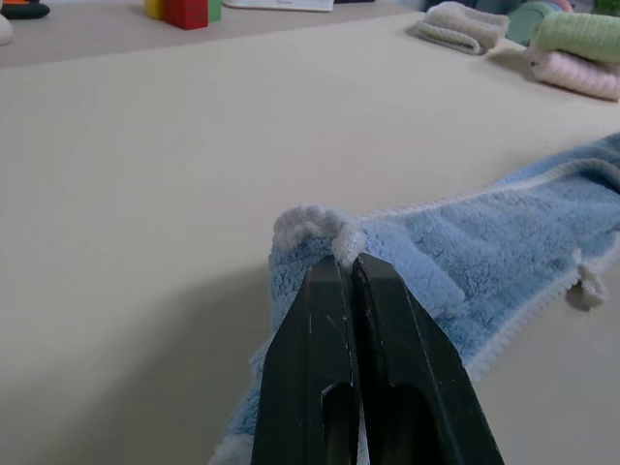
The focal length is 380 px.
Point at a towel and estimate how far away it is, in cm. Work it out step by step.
Location: (450, 24)
Edges: (424, 17), (500, 38)
Size in the image = √((500 - 424)² + (38 - 17)²) = 79 px
Actual size ≈ 12.1 cm
Depth = focal length · actual size / size in the image = 380 · 12.1 / 79 = 58.2 cm
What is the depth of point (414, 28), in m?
0.669
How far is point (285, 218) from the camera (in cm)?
11.6
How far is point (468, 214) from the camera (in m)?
0.173
